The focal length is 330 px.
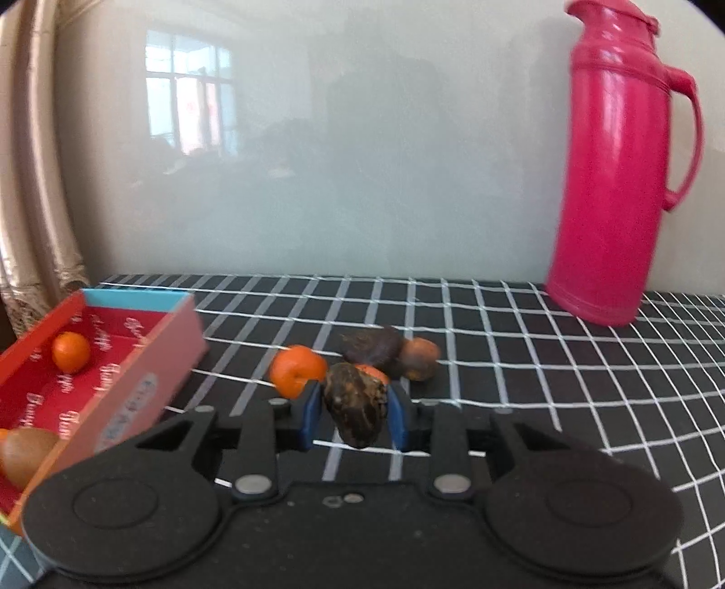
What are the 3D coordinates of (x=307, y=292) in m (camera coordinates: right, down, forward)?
(-0.054, -0.018, 0.383)

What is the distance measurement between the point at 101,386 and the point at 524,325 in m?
0.410

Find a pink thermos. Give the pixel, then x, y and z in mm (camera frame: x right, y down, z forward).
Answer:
(621, 181), at (264, -125, 237)

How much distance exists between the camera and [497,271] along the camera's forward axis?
1.355 ft

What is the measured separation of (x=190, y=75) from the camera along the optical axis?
1.111ft

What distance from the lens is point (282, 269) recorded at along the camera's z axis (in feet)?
1.508

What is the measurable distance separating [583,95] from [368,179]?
27.3 centimetres

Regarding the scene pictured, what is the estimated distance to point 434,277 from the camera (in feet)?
1.414

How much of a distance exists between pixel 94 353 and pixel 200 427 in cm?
30.8

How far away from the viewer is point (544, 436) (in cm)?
7.2

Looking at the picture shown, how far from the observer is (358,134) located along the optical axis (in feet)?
1.184

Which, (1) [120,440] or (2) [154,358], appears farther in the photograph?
(2) [154,358]

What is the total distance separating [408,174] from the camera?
1.233 feet

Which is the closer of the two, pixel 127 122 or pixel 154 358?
pixel 154 358

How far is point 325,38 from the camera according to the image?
305 mm

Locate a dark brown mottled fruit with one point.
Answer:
(356,408)

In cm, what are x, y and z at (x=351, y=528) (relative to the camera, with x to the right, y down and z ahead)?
(-0.1, 3.6, 4.7)

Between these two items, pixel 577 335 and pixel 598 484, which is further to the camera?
pixel 577 335

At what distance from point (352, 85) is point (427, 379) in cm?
33.0

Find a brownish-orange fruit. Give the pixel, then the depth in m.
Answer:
(419,358), 0.240 m

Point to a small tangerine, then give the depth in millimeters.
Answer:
(70, 351), 233 millimeters
